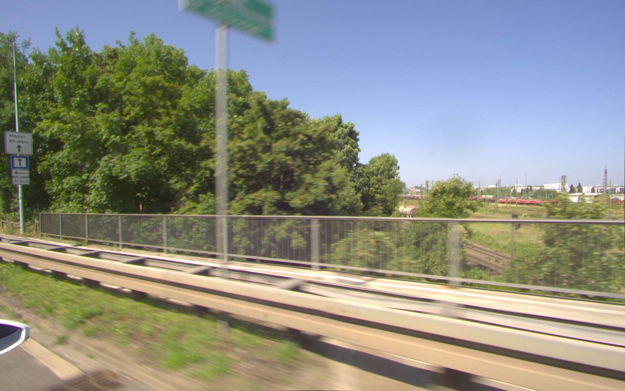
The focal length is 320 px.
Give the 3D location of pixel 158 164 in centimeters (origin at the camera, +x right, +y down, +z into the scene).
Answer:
(-715, -165, 1480)

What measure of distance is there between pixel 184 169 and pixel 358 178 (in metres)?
32.9

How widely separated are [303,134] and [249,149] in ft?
8.83

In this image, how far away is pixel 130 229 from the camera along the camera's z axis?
10.8 m

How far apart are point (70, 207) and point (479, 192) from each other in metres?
33.1

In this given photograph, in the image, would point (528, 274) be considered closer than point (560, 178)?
Yes

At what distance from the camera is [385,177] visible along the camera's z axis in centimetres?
6236

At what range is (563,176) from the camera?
49.8 metres

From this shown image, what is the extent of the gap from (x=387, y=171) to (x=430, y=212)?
97.3ft

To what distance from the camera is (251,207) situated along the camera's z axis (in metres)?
10.4

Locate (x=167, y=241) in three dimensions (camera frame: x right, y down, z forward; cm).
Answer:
(-385, 103, 848)

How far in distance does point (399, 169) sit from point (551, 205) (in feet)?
162

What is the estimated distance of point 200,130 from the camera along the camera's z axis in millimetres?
14673

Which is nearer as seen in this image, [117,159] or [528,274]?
[117,159]

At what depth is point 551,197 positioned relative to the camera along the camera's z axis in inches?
632

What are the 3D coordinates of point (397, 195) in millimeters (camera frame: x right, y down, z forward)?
(15189, -1034, 57225)

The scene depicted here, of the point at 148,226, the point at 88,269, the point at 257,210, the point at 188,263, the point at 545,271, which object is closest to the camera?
the point at 88,269

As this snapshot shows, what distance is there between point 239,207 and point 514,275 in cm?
1757

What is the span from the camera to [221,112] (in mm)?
3181

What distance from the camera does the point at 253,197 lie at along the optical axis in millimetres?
10359

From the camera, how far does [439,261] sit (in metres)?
28.4

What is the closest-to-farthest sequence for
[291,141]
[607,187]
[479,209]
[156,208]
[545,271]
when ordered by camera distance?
[291,141]
[156,208]
[545,271]
[479,209]
[607,187]
